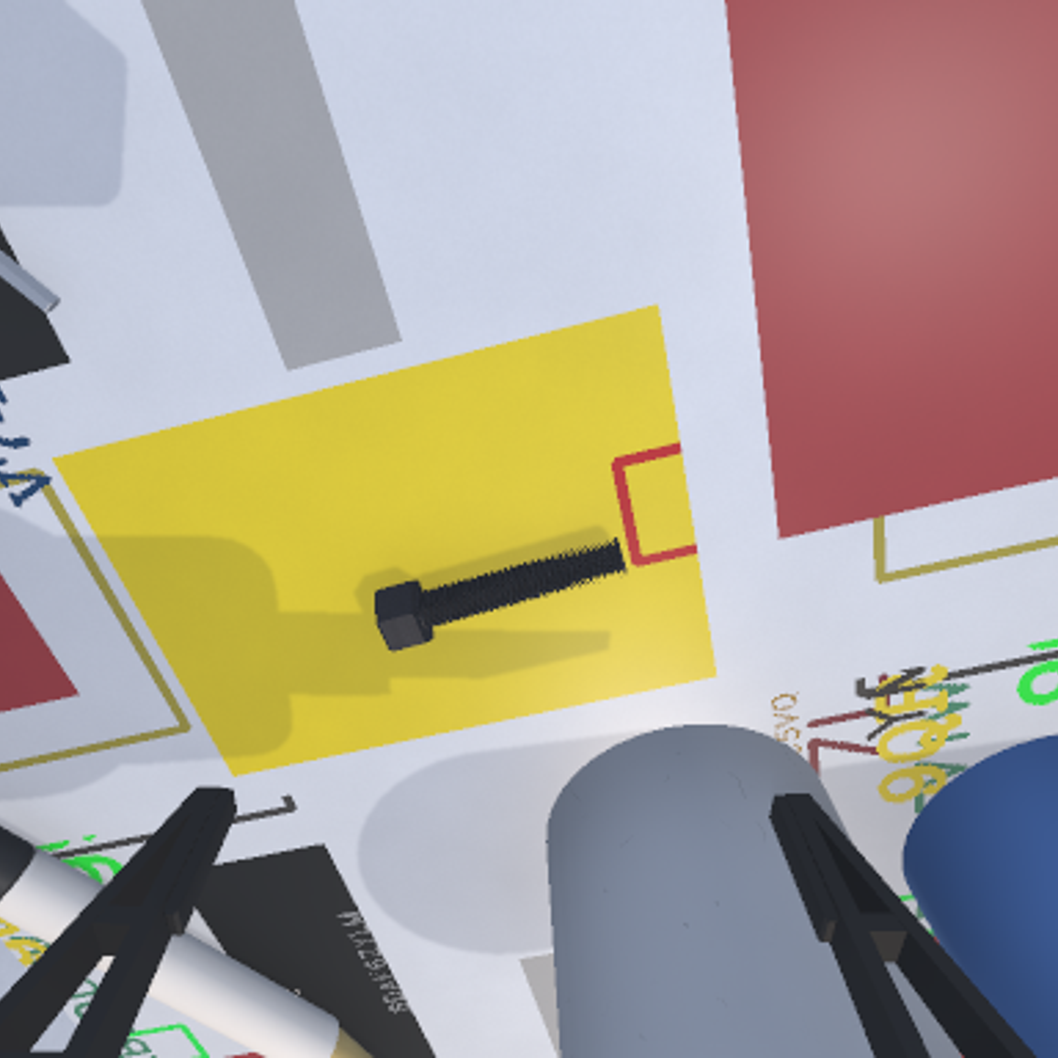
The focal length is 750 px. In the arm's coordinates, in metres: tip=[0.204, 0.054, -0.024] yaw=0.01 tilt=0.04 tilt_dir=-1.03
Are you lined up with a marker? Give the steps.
Marker: pixel (188, 965)
Where the gripper would land: (503, 627)
Gap right in the picture: about -0.079 m
Gap up in the picture: about -0.096 m
Picture right, in the arm's axes = (cos(yaw), sin(yaw)) = (cos(0.01), sin(0.01)) = (1.000, 0.010)
Picture up, in the arm's axes = (-sin(yaw), cos(yaw)) = (-0.010, 1.000)
Move = gap right * picture right + gap up * picture up = -0.079 * (1.000, 0.010) + (-0.096) * (-0.010, 1.000) = (-0.078, -0.097) m
Target = tip + move = (0.204, 0.054) + (-0.078, -0.097) = (0.126, -0.043) m
Length of the move = sqrt((-0.078)^2 + (-0.097)^2) = 0.124 m
Lined up (within 0.02 m)? 0.124 >= 0.02, so no
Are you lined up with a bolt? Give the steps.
Bolt: pixel (420, 610)
Where the gripper would land: (503, 627)
Gap right in the picture: about -0.016 m
Gap up in the picture: about 0.011 m
Picture right, in the arm's axes = (cos(yaw), sin(yaw)) = (cos(0.01), sin(0.01)) = (1.000, 0.010)
Picture up, in the arm's axes = (-sin(yaw), cos(yaw)) = (-0.010, 1.000)
Move = gap right * picture right + gap up * picture up = -0.016 * (1.000, 0.010) + 0.011 * (-0.010, 1.000) = (-0.016, 0.011) m
Target = tip + move = (0.204, 0.054) + (-0.016, 0.011) = (0.188, 0.065) m
Length of the move = sqrt((-0.016)^2 + 0.011^2) = 0.019 m
Lined up (within 0.02 m)? 0.019 < 0.02, so yes
